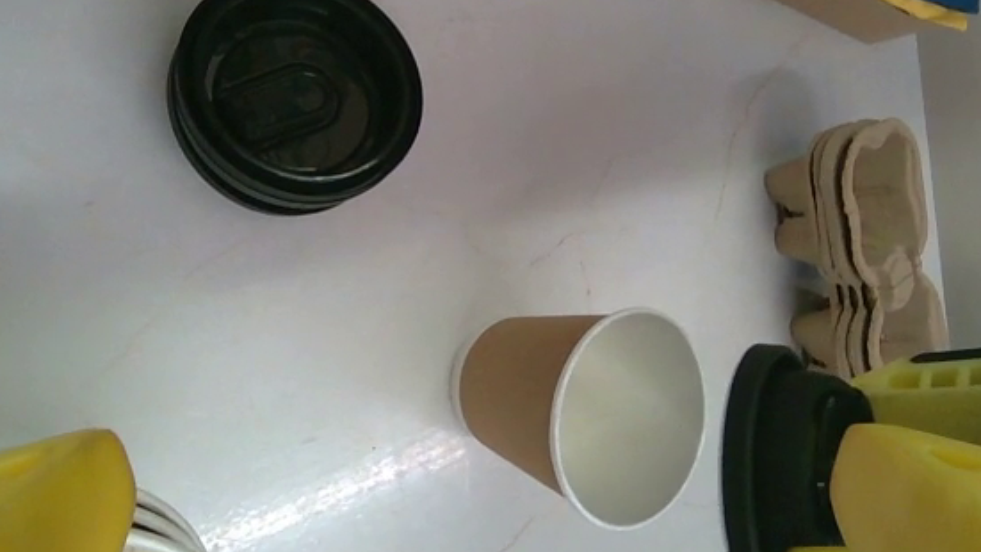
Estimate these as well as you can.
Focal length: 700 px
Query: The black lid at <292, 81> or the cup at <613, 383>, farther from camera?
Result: the cup
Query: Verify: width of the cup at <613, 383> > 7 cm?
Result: yes
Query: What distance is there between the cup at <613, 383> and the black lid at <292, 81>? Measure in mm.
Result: approximately 198 mm
